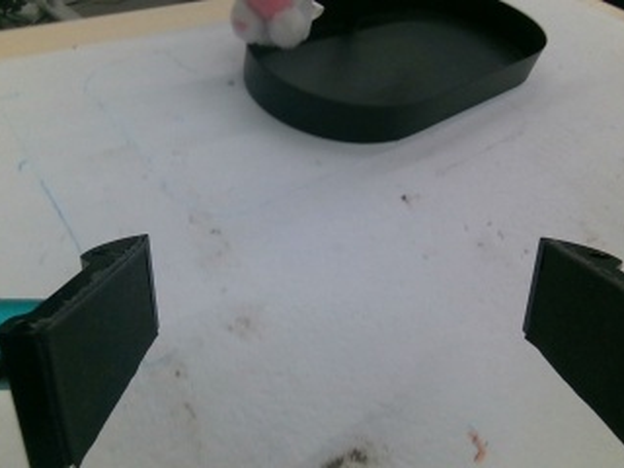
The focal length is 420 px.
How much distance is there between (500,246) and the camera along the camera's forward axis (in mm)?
245

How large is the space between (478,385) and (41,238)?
0.214 metres

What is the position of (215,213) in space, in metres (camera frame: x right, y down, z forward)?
(-0.052, -0.011, 0.227)

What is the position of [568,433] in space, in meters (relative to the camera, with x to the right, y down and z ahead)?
(0.108, 0.084, 0.180)

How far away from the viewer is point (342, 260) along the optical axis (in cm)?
22.0

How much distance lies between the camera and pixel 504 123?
0.332 metres

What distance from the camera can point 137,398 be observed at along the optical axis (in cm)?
16.1

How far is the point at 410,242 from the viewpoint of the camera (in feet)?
0.774

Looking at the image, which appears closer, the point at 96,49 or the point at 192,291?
the point at 192,291

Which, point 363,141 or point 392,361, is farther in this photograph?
point 363,141

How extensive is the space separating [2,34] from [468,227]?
1.305ft

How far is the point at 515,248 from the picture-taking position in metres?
0.246

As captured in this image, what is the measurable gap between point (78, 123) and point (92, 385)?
0.777ft

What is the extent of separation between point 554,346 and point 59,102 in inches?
11.77

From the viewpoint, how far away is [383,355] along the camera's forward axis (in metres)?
0.189

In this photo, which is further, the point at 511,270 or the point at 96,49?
the point at 96,49

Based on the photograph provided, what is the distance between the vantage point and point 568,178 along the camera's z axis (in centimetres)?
29.8

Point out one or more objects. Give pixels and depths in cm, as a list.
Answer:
- tray (470,82): 30.9 cm
